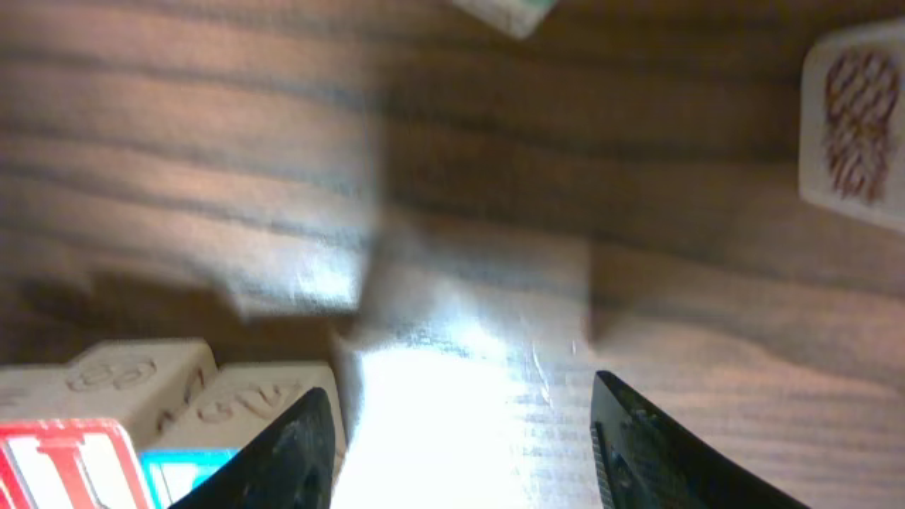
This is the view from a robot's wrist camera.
How far left or right, up or down, and forward or back must the fingertips move to reach the block at x=853, y=108? Tell me briefly. I'd say 6.8 cm right, 6.1 cm up and 0.8 cm forward.
